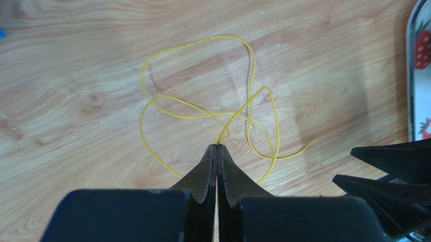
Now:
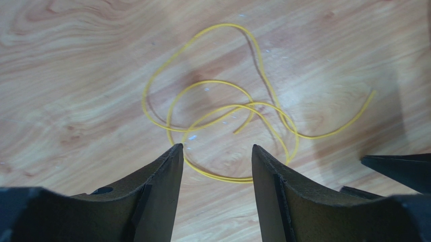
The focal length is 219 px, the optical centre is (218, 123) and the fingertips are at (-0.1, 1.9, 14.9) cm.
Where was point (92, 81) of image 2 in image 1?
[124, 53]
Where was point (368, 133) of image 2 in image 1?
[348, 122]
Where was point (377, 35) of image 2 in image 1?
[360, 43]
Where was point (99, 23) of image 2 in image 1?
[140, 1]
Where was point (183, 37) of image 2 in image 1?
[212, 24]
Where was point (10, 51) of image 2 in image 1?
[47, 15]
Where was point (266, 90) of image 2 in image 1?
[274, 78]
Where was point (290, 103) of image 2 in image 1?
[291, 91]
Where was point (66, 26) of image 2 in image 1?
[107, 0]
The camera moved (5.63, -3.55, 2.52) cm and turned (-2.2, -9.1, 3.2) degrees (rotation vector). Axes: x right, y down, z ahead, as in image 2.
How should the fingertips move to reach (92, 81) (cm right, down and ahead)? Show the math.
In image 1: (124, 53)
Lens distortion: small
Corrected for the turn = (124, 53) rotated by (2.2, 9.1, -3.2) degrees = (158, 52)
Parallax in x = 158 - 92 = 66 px
Pixels from centre = 158 - 218 = -60 px
Depth = (focal length * move right - pixels from centre * move ahead) / parallax = (219 * 5.63 - (-60) * 2.52) / 66 = (1232.97 - (-151.2)) / 66 = 1384.17 / 66 = 21.0 cm
Right of the camera = (x - centre x) * depth / focal length = (92 - 218) * 21.0 / 219 = -12.1 cm
Down from the camera = (y - centre y) * depth / focal length = (81 - 123) * 21.0 / 219 = -4.0 cm
Offset = (right, down, depth) - fingertips = (-12.1, -4.0, 21.0) - (-0.1, 1.9, 14.9) = (-12.0, -5.9, 6.1) cm
Would closing now pinch that exact spot? no
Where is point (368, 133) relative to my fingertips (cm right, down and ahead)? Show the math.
In image 1: (348, 122)
Lens distortion: small
Corrected for the turn = (348, 122) rotated by (2.2, 9.1, -3.2) degrees = (400, 104)
Parallax in x = 400 - 368 = 32 px
Pixels from centre = 400 - 218 = 182 px
Depth = (focal length * move right - pixels from centre * move ahead) / parallax = (219 * 5.63 - 182 * 2.52) / 32 = (1232.97 - 458.64) / 32 = 774.33 / 32 = 24.2 cm
Right of the camera: about 16.8 cm
Down from the camera: about 1.1 cm
Offset = (right, down, depth) - fingertips = (16.8, 1.1, 24.2) - (-0.1, 1.9, 14.9) = (16.9, -0.8, 9.3) cm
Would closing now pinch that exact spot? no
